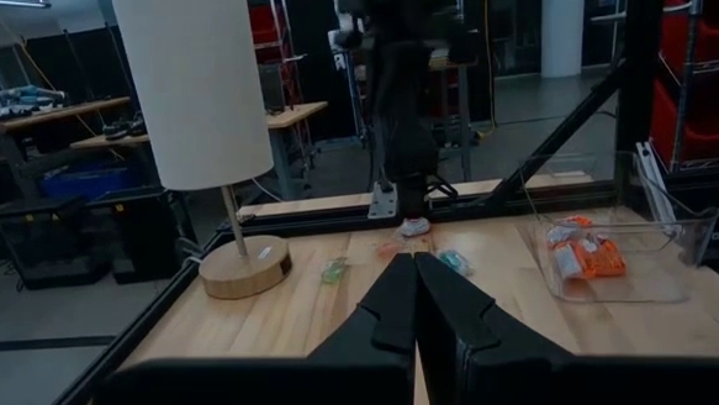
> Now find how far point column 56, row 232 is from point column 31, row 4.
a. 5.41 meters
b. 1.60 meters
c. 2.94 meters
c
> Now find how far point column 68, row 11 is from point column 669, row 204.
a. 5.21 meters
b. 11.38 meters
a
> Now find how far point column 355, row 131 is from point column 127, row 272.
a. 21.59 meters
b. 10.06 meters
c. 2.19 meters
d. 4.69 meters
c
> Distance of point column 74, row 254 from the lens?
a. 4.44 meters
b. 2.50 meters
b
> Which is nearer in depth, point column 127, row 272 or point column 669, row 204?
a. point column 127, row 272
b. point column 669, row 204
b
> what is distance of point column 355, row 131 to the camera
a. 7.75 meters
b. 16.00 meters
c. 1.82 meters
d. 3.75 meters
d
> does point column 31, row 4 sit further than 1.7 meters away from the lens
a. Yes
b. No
a
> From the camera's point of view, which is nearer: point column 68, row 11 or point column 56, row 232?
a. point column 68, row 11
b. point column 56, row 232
b
